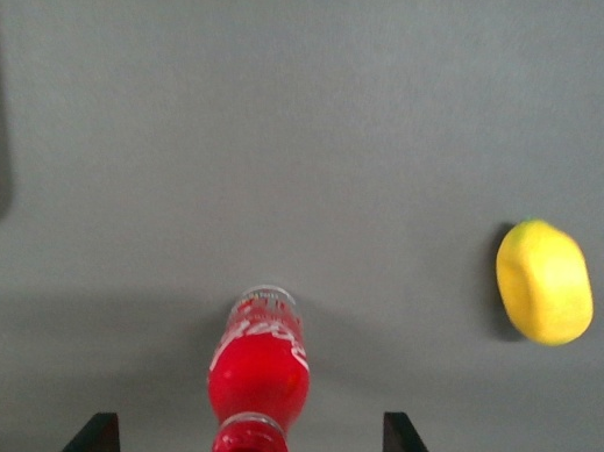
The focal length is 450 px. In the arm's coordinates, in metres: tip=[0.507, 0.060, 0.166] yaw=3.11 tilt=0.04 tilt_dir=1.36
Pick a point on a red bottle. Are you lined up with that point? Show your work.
Red bottle: at (257, 382)
Going straight down, the gripper lands at: (245, 421)
Gap right in the picture ≈ 0.003 m
Gap up in the picture ≈ 0.001 m
Picture right, in the arm's axes = (cos(yaw), sin(yaw)) = (cos(3.11), sin(3.11)) = (-1.000, 0.032)
Picture up, in the arm's axes = (-sin(yaw), cos(yaw)) = (-0.032, -1.000)
Move = gap right × picture right + gap up × picture up = 0.003 × (-1.000, 0.032) + 0.001 × (-0.032, -1.000) = (-0.003, -0.001) m
Target = tip + move = (0.507, 0.060) + (-0.003, -0.001) = (0.504, 0.059) m
Length of the move = √((-0.003)² + (-0.001)²) = 0.003 m
Lined up (within 0.02 m)? 0.003 < 0.02, so yes
